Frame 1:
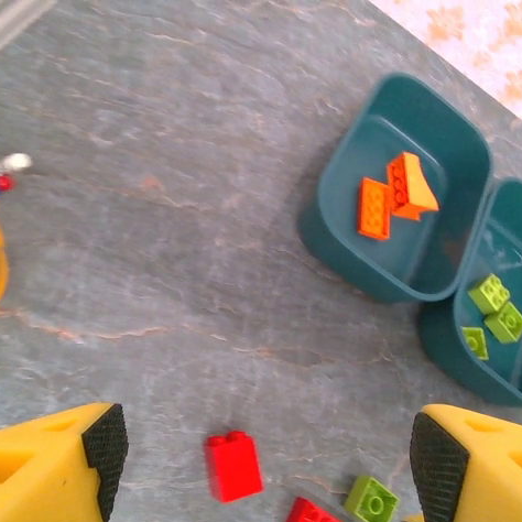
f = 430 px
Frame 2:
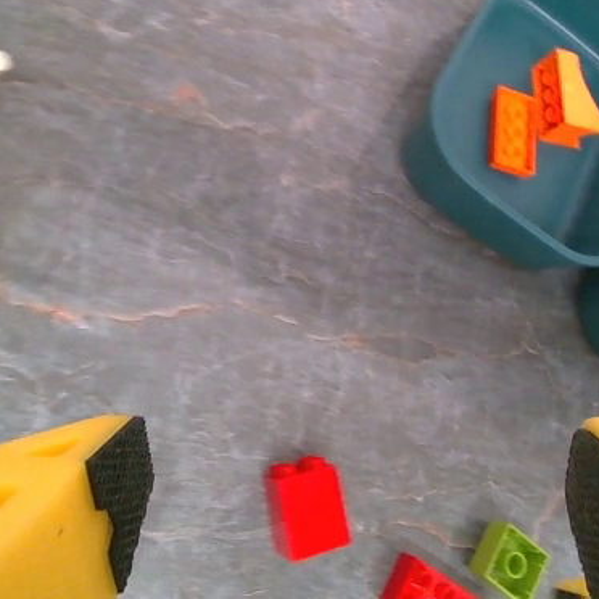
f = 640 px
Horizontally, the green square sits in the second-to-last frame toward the right.
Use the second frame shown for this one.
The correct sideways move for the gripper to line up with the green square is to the right.
